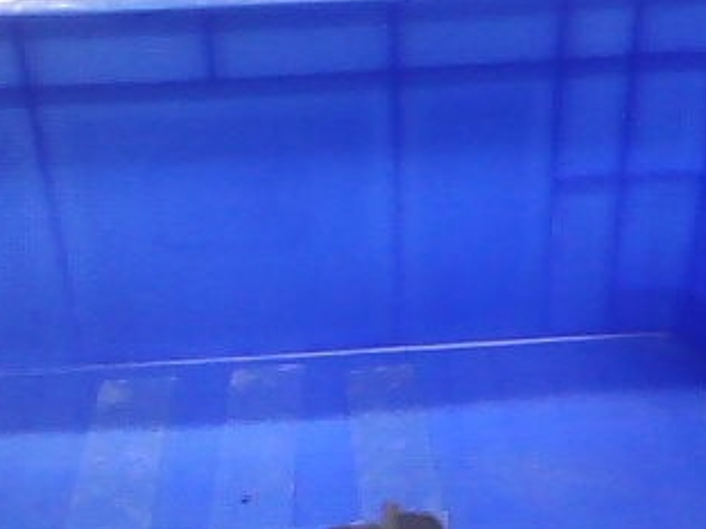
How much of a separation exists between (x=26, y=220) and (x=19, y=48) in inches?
2.69

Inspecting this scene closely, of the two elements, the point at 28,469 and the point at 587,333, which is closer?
the point at 28,469

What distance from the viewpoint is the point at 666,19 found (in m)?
0.406

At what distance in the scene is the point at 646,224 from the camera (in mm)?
442

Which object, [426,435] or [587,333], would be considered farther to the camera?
[587,333]

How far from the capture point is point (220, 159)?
0.424 m

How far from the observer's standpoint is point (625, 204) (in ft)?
1.435

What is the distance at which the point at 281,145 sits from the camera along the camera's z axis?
422 mm

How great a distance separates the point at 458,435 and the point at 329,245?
0.301 feet

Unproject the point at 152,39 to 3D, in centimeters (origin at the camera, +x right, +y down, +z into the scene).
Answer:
(-7.2, -8.0, 40.2)

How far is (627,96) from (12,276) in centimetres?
25.1

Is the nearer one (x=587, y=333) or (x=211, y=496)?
(x=211, y=496)

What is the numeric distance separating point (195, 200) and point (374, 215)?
0.229 ft

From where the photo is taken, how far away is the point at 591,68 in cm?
41.3

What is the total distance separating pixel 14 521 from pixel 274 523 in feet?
0.303

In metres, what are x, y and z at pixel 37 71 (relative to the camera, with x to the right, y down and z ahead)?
(-0.114, -0.070, 0.407)

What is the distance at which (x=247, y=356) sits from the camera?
0.465 metres

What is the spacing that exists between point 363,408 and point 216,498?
0.231 feet

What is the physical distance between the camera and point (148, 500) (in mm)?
396

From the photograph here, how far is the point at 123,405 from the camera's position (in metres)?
0.443

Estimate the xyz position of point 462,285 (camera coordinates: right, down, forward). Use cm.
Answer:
(4.5, 0.9, 45.2)
